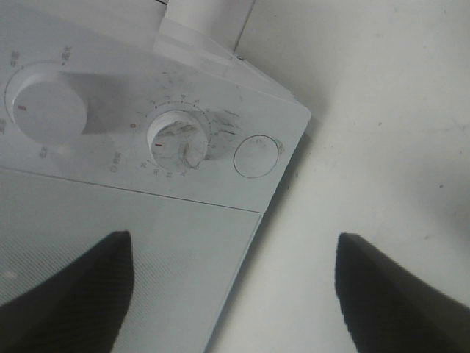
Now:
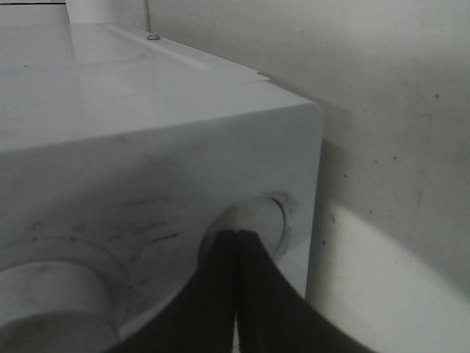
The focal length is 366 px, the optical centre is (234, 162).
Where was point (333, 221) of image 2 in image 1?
[296, 176]
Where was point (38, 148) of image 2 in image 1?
[212, 76]
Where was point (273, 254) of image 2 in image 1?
[264, 169]
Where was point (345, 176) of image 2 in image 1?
[310, 153]
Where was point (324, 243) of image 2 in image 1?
[287, 188]
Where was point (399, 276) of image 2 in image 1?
[314, 199]
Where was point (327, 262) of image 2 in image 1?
[284, 197]
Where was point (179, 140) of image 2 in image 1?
[253, 97]
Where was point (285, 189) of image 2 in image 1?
[282, 141]
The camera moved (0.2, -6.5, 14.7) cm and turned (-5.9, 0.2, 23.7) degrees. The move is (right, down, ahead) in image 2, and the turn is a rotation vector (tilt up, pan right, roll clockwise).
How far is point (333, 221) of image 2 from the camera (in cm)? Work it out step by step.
Match in image 1: (296, 176)
Lens distortion: small
Corrected for the turn = (296, 176) rotated by (5.9, -0.2, -23.7) degrees = (288, 113)
Parallax in y = 113 - 221 = -108 px
Pixels from centre = 113 - 162 = -49 px
Depth = (focal length * move down - pixels from centre * move ahead) / parallax = (366 * (-6.5) - (-49) * 14.7) / (-108) = (-2379 - (-720.3)) / (-108) = -1658.7 / (-108) = 15.4 cm
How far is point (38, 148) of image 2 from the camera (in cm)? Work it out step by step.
Match in image 1: (212, 76)
Lens distortion: small
Corrected for the turn = (212, 76) rotated by (5.9, -0.2, -23.7) degrees = (169, 53)
Parallax in x = 169 - 38 = 131 px
Pixels from centre = 169 - 234 = -65 px
Depth = (focal length * move right - pixels from centre * move ahead) / parallax = (366 * 0.2 - (-65) * 14.7) / 131 = (73.2 - (-955.5)) / 131 = 1028.7 / 131 = 7.9 cm
